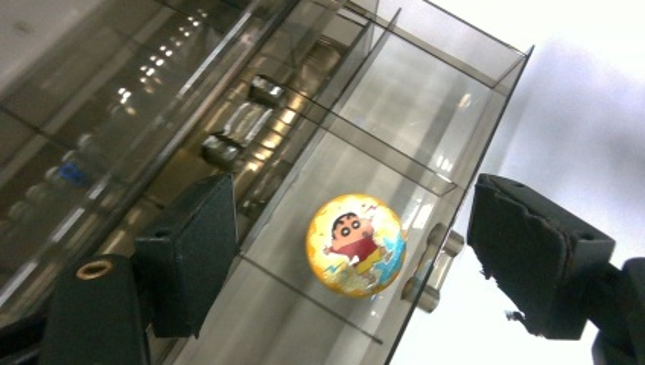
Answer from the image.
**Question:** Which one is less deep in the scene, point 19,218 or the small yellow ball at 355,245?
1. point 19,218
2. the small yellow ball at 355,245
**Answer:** 2

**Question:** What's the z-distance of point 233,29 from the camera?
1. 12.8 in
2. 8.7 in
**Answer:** 2

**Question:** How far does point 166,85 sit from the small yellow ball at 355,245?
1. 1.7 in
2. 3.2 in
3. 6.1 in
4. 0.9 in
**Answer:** 3

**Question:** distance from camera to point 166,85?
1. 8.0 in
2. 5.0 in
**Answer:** 1

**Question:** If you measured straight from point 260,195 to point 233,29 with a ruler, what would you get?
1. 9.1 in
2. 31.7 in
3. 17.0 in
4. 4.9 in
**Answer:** 4

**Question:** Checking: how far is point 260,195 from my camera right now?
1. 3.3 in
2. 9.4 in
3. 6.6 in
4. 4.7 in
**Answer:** 3

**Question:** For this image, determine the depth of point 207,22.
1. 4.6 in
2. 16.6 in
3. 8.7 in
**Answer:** 3

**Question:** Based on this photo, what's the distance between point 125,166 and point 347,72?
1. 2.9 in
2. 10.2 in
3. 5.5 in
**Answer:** 3

